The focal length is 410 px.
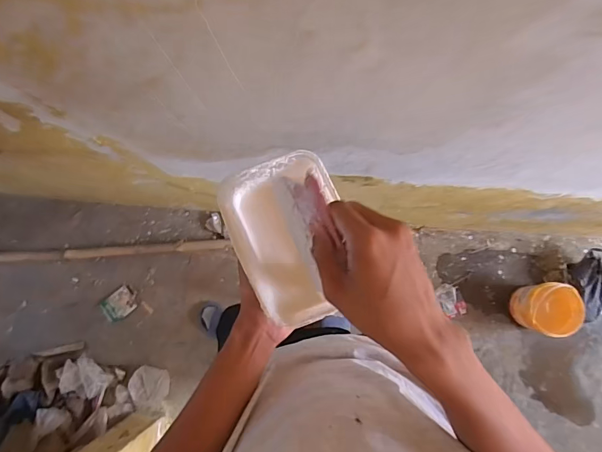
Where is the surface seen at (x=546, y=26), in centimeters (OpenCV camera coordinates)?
(21.5, -17.6, 36.8)

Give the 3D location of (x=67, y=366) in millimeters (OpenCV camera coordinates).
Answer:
(-770, 462, 1312)

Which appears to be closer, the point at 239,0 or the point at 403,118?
the point at 239,0

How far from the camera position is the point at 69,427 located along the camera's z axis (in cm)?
124.6

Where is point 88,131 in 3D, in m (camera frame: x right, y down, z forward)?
(-0.380, -0.170, 0.716)

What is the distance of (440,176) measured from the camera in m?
0.83

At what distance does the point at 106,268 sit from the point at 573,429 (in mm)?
1588

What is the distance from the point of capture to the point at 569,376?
4.311 feet

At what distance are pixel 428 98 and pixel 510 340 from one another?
109.1 cm

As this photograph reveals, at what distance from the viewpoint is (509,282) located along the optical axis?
135.6 centimetres

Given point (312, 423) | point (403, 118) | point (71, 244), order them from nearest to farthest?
point (312, 423) → point (403, 118) → point (71, 244)

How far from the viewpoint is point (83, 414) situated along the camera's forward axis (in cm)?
130.7

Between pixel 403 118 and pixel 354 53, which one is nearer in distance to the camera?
pixel 354 53

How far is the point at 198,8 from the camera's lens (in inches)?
14.59

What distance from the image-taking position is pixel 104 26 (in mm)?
395

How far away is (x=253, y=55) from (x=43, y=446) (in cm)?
132.3

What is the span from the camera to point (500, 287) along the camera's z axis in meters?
1.36

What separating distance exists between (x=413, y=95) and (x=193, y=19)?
0.915 feet

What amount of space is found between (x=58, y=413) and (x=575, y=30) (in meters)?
1.51

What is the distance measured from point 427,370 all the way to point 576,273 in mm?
1223

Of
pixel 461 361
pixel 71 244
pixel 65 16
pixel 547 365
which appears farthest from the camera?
pixel 71 244

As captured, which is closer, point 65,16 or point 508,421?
point 508,421

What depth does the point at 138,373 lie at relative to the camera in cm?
135.3
